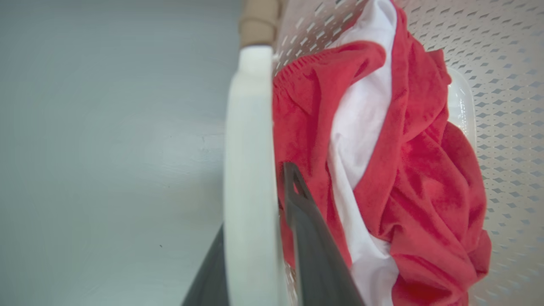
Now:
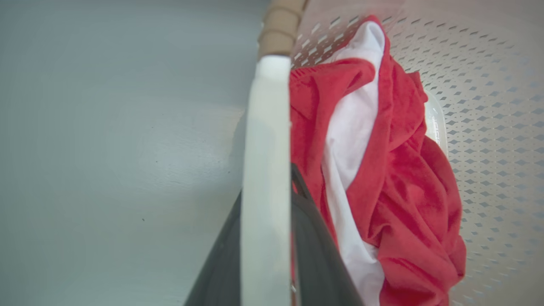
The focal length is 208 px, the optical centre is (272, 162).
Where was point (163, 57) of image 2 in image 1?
[151, 34]
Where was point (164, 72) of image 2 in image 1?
[153, 52]
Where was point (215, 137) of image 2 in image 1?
[216, 127]
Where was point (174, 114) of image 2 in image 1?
[167, 102]
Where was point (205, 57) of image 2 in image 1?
[201, 32]
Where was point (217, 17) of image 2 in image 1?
out of view
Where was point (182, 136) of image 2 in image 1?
[178, 127]
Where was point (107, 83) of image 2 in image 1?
[88, 68]
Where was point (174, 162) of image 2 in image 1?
[170, 158]
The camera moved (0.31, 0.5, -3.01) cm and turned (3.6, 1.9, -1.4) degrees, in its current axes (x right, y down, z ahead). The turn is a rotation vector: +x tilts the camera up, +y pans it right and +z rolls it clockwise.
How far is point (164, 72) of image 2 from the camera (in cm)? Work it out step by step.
Match in image 1: (153, 52)
Lens distortion: small
Corrected for the turn = (153, 52) rotated by (-3.6, -1.9, 1.4) degrees = (150, 63)
Shift in x = 150 - 164 = -14 px
Pixels from centre = 150 - 272 = -122 px
Depth = (focal length · move right - pixels from centre · move ahead) / shift = (208 · 0.31 - (-122) · (-3.01)) / (-14) = (64.48 - 367.22) / (-14) = -302.74 / (-14) = 21.6 cm
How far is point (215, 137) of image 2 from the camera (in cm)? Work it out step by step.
Match in image 1: (216, 127)
Lens distortion: small
Corrected for the turn = (216, 127) rotated by (-3.6, -1.9, 1.4) degrees = (210, 139)
Shift in x = 210 - 215 = -5 px, too small to triangulate
Estimated depth ≈ 21.8 cm
